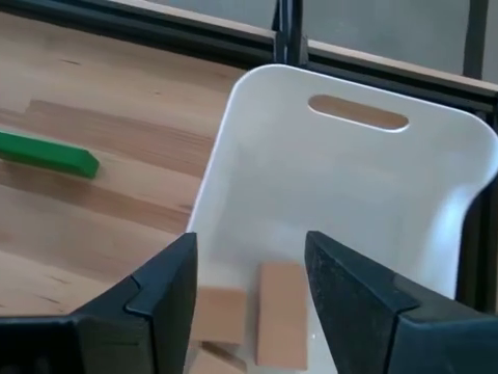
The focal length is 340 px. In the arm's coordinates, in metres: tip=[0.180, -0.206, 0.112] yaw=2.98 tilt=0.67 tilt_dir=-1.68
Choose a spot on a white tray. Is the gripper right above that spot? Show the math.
White tray: at (352, 197)
Where the gripper would land: (246, 272)
Offset right in the picture ≈ 0.077 m
Offset up in the picture ≈ 0.052 m
Picture right, in the arm's axes = (cos(yaw), sin(yaw)) = (cos(2.98), sin(2.98)) = (-0.987, 0.161)
Picture up, in the arm's axes = (-sin(yaw), cos(yaw)) = (-0.161, -0.987)
Move = offset right * picture right + offset up * picture up = 0.077 * (-0.987, 0.161) + 0.052 * (-0.161, -0.987) = (-0.084, -0.039) m
New position = tip + move = (0.180, -0.206) + (-0.084, -0.039) = (0.096, -0.245) m
Length of the move = sqrt((-0.084)^2 + (-0.039)^2) = 0.093 m
Lined up (within 0.02 m)? 0.093 >= 0.02, so no
